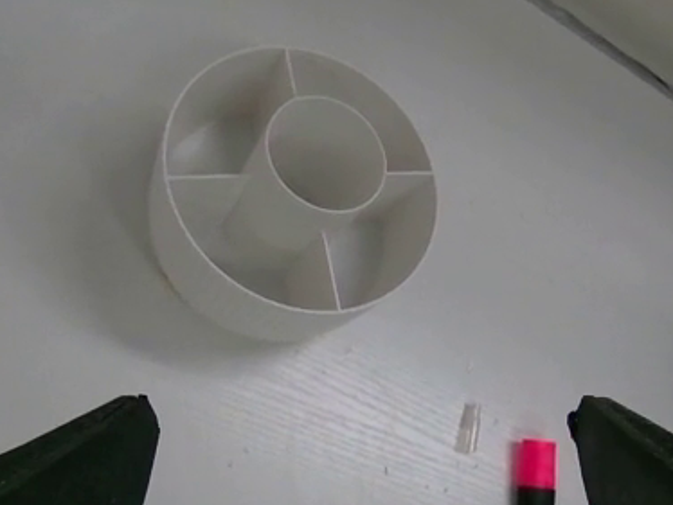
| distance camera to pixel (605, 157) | 0.589 m |
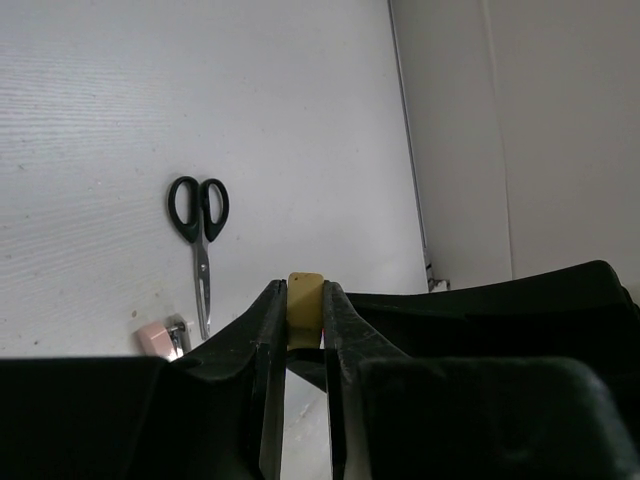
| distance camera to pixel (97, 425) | 0.031 m |
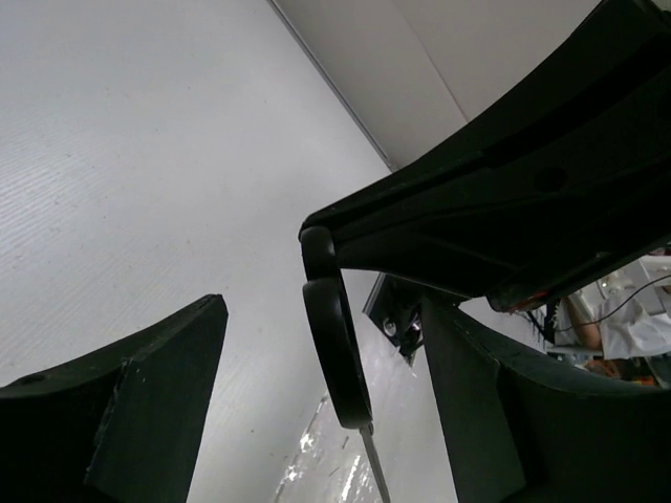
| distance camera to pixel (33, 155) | 0.348 m |
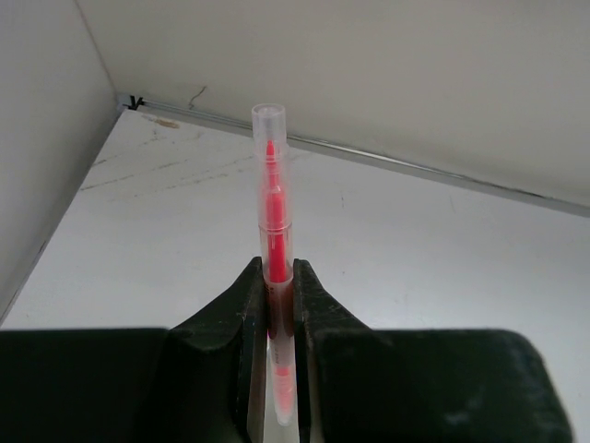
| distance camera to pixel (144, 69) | 0.448 m |
